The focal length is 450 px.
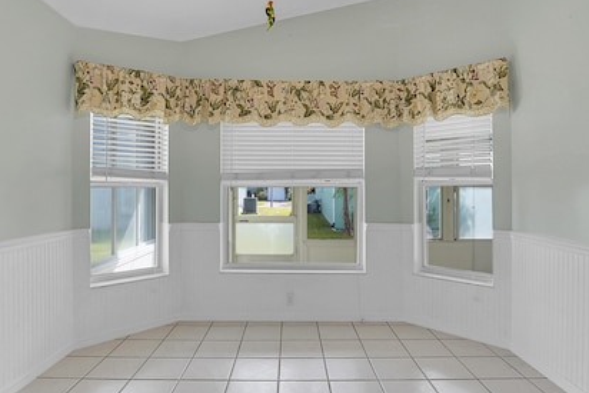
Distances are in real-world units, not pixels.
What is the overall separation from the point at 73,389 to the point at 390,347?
2.18m

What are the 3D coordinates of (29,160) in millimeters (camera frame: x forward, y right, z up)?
(2849, -1718, 232)

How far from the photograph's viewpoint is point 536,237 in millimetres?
2978

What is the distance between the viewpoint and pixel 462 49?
350cm

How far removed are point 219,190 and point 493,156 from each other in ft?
7.47

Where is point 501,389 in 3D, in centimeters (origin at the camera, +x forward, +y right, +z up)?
(274, 124, -116)

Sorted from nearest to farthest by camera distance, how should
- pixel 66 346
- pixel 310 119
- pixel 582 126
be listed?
pixel 582 126
pixel 66 346
pixel 310 119

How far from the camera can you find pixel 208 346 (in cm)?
342

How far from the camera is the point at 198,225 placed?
13.1 ft

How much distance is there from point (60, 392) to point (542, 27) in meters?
3.78

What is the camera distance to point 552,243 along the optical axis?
9.20ft

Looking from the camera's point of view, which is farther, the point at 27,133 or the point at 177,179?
the point at 177,179

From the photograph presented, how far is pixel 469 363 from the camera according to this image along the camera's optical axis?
310 cm

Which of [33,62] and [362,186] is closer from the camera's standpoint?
[33,62]

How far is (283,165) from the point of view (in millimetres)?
4005

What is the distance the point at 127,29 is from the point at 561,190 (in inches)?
132

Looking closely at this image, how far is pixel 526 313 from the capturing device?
10.3 feet

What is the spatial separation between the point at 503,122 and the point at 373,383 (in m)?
2.08

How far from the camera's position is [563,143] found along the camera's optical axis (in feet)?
8.96

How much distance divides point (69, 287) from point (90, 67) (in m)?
1.67

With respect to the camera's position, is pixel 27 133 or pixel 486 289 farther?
pixel 486 289

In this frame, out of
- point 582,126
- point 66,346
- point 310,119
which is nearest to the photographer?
point 582,126

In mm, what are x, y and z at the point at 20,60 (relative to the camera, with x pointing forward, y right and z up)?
(2760, -1728, 857)
